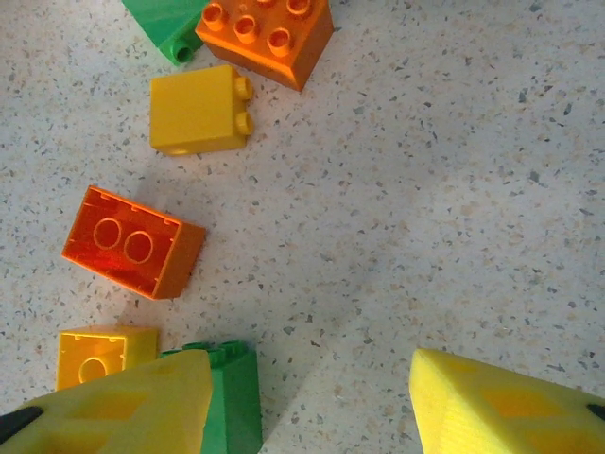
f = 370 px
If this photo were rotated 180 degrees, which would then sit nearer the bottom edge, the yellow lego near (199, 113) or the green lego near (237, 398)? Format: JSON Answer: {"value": "the yellow lego"}
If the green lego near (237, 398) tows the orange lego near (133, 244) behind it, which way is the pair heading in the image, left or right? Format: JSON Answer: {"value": "right"}
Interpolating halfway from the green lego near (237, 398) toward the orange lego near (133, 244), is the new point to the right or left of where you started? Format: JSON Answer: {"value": "left"}
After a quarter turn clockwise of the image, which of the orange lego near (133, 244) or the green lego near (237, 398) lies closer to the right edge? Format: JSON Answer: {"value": "the orange lego"}
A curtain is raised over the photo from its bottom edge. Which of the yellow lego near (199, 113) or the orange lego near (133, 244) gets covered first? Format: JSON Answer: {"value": "the orange lego"}
